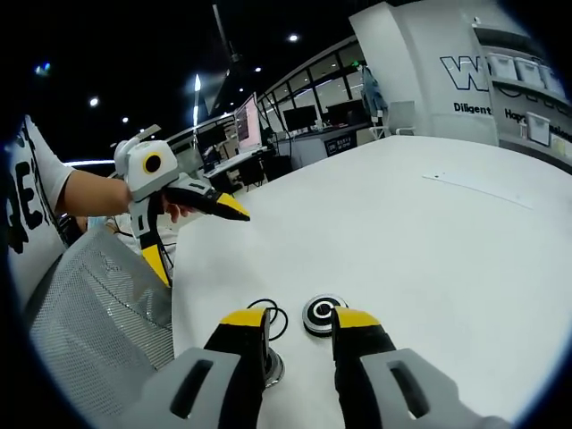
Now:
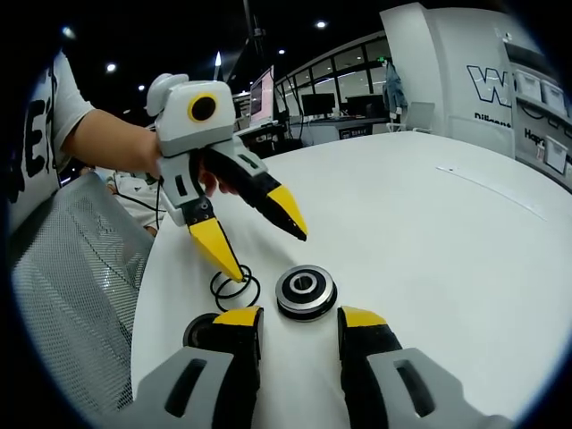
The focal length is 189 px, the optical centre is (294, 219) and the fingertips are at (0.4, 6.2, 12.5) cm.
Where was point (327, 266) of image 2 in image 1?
[338, 291]
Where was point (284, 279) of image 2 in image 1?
[308, 307]
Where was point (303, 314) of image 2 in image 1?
[324, 333]
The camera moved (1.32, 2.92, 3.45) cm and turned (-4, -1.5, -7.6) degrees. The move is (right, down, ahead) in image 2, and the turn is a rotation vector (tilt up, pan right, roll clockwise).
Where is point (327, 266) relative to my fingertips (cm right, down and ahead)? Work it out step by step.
Same point in image 1: (338, 291)
Lens distortion: too large to triangulate
Depth ≈ 16.4 cm
Right of the camera ≈ 3.0 cm
Down from the camera ≈ 4.3 cm
From the fingertips = (right, down, depth) - fingertips = (3.0, 4.3, 16.4) - (0.4, 6.2, 12.5) = (2.6, -1.9, 3.9) cm
If I closed now, would that point be between the fingertips? no
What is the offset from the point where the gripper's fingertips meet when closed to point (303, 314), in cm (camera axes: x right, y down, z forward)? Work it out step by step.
Same point in image 1: (324, 333)
Lens distortion: too large to triangulate
Depth ≈ 11.6 cm
Right of the camera ≈ 0.6 cm
Down from the camera ≈ 6.5 cm
From the fingertips = (right, down, depth) - fingertips = (0.6, 6.5, 11.6) - (0.4, 6.2, 12.5) = (0.2, 0.3, -0.9) cm
If I closed now, would that point be between the fingertips? yes
